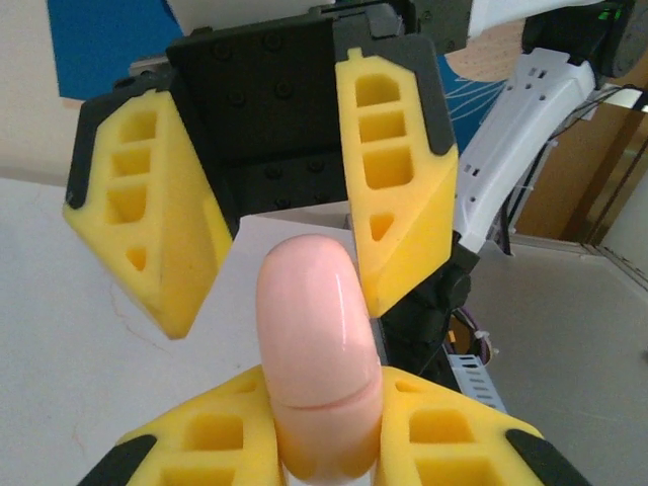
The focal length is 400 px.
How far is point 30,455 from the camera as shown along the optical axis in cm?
29.0

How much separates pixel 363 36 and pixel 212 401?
9.6cm

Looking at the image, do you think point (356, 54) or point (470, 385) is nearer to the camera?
point (356, 54)

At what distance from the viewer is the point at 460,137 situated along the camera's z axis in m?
0.672

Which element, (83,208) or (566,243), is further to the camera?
(566,243)

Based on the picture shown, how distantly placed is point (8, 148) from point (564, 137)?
1.107 metres

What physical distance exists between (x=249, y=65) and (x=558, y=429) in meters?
0.460

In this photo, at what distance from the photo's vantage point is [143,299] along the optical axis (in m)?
0.083

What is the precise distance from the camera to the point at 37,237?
1.675 ft

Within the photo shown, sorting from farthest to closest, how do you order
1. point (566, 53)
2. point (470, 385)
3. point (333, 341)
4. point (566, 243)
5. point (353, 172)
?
point (566, 243)
point (470, 385)
point (566, 53)
point (353, 172)
point (333, 341)

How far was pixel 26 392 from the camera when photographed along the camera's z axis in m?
0.330

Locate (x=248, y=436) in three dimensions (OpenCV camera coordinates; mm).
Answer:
(-12, 31, 62)

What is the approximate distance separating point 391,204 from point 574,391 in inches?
19.64

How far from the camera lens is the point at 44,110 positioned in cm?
63.0

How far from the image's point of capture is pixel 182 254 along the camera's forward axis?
9.9 cm

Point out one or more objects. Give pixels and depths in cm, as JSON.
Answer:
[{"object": "pink charging case", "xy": [316, 345], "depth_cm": 6.1}]

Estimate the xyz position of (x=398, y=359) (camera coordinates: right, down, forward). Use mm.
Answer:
(81, 129, 437)

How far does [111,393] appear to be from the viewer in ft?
1.129
